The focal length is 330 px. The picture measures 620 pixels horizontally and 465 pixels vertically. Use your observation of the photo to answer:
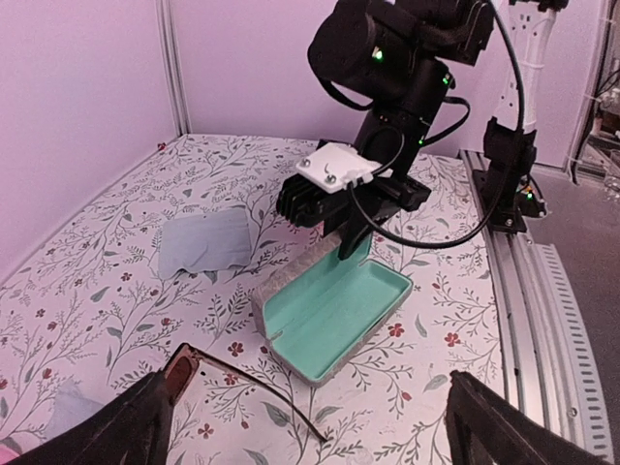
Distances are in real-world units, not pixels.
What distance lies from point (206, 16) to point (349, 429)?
85.3 centimetres

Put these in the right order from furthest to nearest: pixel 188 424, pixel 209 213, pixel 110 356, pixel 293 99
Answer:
1. pixel 293 99
2. pixel 209 213
3. pixel 110 356
4. pixel 188 424

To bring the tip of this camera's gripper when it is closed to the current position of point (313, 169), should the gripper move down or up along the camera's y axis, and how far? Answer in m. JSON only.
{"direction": "up", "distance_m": 0.093}

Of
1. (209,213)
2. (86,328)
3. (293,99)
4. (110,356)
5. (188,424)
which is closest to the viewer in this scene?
(188,424)

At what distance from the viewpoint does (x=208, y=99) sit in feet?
2.641

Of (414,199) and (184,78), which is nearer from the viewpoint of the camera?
(414,199)

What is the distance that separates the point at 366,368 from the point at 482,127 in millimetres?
621

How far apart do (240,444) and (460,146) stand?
2.386ft

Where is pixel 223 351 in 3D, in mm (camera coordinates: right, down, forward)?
(-86, 126, 315)

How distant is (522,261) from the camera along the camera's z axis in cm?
40.1

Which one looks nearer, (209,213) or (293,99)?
(209,213)

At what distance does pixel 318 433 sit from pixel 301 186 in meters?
0.200

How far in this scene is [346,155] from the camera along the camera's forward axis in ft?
0.821

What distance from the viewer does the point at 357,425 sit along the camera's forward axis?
250 millimetres

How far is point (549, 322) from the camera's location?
1.025 feet

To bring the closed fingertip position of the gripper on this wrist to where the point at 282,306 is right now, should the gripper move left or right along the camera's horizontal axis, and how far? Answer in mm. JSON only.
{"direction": "left", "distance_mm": 23}

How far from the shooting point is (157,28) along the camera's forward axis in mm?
673

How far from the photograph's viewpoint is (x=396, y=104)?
0.822 feet

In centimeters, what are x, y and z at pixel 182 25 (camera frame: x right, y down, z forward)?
(-31.7, -51.5, 69.3)

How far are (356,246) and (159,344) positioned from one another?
235 mm

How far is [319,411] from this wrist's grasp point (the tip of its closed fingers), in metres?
0.203

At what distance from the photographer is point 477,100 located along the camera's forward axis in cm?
62.8

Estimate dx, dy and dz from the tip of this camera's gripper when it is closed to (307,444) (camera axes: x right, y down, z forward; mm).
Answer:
(0, 130, 144)

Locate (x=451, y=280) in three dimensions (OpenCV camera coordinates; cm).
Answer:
(18.1, 6.6, 38.4)

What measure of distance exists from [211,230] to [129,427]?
0.425 m

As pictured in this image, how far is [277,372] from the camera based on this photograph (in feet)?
0.970

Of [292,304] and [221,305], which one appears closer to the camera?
[292,304]
